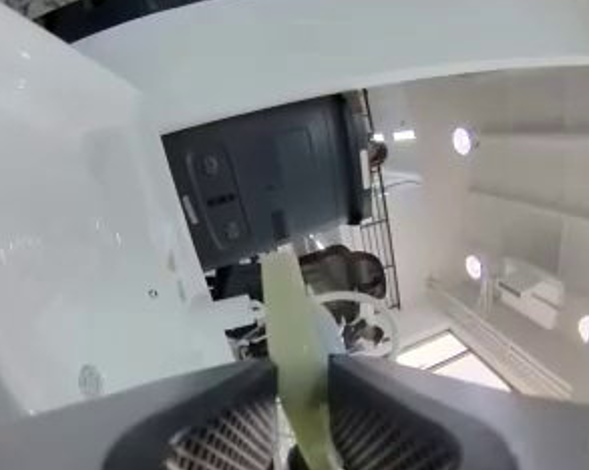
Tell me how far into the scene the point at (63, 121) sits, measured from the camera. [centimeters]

about 28.8 cm

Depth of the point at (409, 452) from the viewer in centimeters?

about 7.3 cm

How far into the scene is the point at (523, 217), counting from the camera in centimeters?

about 534.5 cm

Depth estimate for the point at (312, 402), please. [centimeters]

about 11.0 cm

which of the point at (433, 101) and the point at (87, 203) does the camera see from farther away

the point at (433, 101)

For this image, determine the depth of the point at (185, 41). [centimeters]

about 47.8 cm

